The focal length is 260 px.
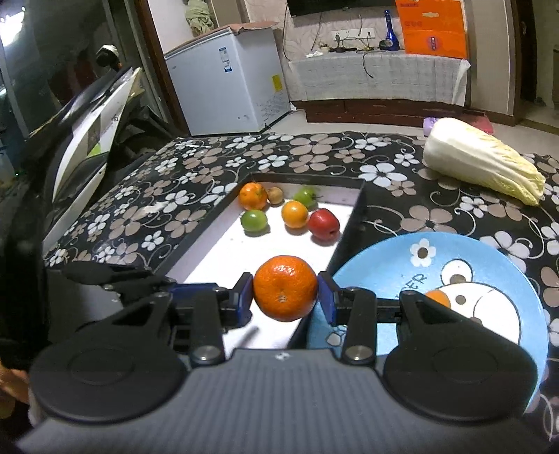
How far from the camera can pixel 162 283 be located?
7.56 inches

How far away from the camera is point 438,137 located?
0.304 m

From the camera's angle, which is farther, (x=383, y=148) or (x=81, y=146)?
(x=81, y=146)

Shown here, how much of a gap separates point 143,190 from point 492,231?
2.170 ft

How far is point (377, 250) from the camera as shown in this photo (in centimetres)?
22.8

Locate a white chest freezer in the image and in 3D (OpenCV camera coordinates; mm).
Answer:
[227, 84], at (-420, -976, 1736)

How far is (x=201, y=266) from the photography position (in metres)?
0.306

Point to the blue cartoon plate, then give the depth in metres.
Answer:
(391,265), 0.227 metres

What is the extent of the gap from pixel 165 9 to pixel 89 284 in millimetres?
2614

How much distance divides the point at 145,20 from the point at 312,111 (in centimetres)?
170.3

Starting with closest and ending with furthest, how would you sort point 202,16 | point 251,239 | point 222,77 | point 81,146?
point 251,239 → point 81,146 → point 222,77 → point 202,16

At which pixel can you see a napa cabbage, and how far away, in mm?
[486,159], 265 mm

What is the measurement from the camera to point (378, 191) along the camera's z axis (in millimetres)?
349

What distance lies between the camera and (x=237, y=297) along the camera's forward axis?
102 millimetres

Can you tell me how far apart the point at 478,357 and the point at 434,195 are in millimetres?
321

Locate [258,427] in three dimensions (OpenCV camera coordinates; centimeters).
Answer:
(-0.5, 3.8, 3.5)

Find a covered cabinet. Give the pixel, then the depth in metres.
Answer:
[377,79], 1.433 metres

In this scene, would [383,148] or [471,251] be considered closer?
[471,251]

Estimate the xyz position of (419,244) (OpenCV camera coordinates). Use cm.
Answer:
(13.1, 2.9, 22.6)

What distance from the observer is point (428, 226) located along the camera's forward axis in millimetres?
275

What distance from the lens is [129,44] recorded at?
173.1cm
